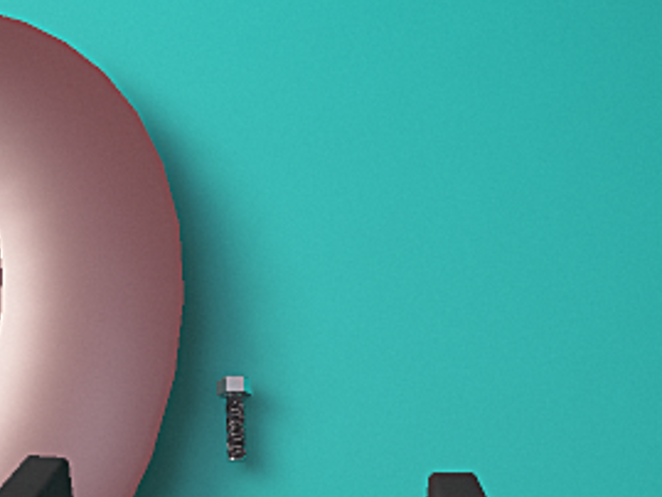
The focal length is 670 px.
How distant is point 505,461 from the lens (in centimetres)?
17.4

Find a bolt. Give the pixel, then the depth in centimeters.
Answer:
[235, 414], 16.2 centimeters

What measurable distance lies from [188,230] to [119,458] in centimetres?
7.2

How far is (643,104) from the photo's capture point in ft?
0.847

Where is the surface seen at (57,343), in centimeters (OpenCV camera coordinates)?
(-7.0, 2.3, 15.9)

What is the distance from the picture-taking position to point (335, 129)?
219 mm

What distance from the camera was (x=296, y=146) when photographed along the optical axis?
0.213 m

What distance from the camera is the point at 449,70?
243mm

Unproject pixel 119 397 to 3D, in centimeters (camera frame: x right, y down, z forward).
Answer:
(-5.1, 3.5, 15.2)

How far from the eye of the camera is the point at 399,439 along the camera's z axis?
17.2 cm

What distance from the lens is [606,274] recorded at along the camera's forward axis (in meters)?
0.211

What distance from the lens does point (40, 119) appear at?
0.190m
